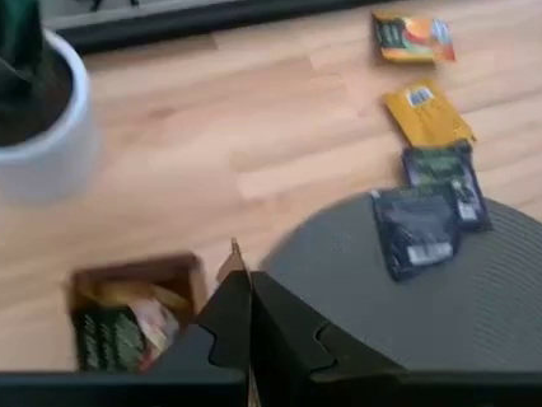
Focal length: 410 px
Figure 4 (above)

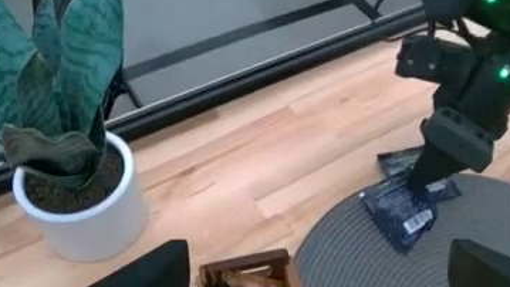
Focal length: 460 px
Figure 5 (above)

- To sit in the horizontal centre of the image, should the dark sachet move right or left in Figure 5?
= left
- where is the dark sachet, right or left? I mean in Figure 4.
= right
